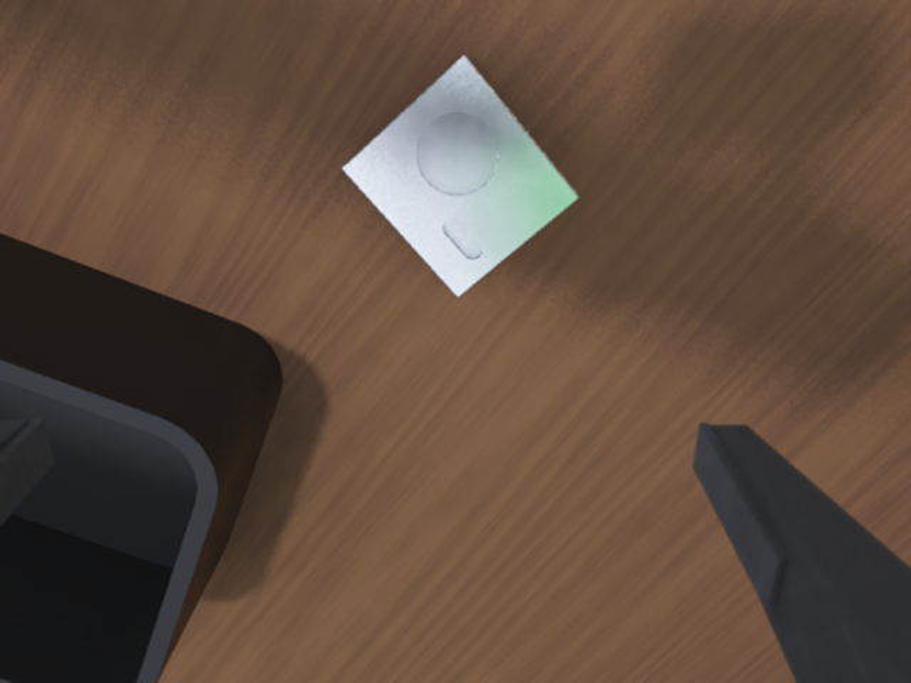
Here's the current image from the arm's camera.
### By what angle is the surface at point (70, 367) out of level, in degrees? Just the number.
90

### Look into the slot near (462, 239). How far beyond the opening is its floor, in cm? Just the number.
0.4

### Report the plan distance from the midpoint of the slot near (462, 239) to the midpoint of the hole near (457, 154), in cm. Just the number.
3.2

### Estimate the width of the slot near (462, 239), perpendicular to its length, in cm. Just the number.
0.8

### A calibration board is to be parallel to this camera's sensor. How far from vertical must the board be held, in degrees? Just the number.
69

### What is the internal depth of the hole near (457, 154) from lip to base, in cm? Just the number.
0.4

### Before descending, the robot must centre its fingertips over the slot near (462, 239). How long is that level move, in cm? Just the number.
2.2

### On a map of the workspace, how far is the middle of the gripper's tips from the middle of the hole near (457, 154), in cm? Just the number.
1.2

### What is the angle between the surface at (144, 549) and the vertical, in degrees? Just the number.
89

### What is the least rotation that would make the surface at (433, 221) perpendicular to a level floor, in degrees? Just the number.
90

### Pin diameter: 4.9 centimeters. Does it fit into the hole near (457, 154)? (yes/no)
No

